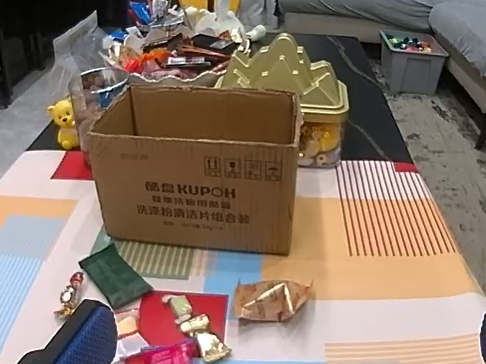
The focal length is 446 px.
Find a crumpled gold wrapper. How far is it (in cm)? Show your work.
Location: (273, 298)
Edges: (234, 301), (307, 301)
Span in pixels = 307 - 234 = 73 px
Physical span: about 7.7 cm
Depth = focal length * physical span / span in pixels = 446 * 7.7 / 73 = 47.0 cm
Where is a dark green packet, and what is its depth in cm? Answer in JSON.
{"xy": [114, 269], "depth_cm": 47.9}
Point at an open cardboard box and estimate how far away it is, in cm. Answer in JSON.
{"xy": [198, 172], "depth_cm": 46.2}
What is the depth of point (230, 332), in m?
0.43
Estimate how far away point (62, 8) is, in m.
1.97
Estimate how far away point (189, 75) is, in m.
0.76
